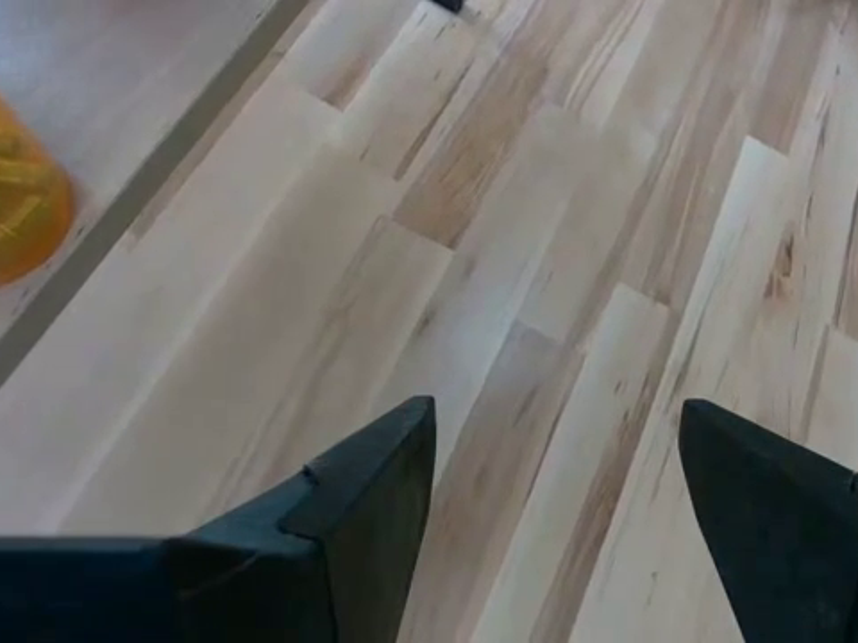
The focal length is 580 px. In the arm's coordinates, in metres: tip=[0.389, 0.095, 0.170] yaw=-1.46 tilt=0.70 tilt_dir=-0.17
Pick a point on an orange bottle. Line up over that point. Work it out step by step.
Orange bottle: at (6, 193)
Going straight down, the gripper lands at: (451, 482)
Offset right in the picture ≈ -0.117 m
Offset up in the picture ≈ 0.050 m
Picture right, in the arm's axes = (cos(yaw), sin(yaw)) = (cos(-1.46), sin(-1.46)) = (0.111, -0.994)
Picture up, in the arm's axes = (-sin(yaw), cos(yaw)) = (0.994, 0.111)
Move = offset right × picture right + offset up × picture up = -0.117 × (0.111, -0.994) + 0.050 × (0.994, 0.111) = (0.037, 0.122) m
Goal = tip + move = (0.389, 0.095) + (0.037, 0.122) = (0.426, 0.217) m
Distance to move = √(0.037² + 0.122²) = 0.127 m
Lined up before the move (within 0.02 m)? 0.127 ≥ 0.02, so no
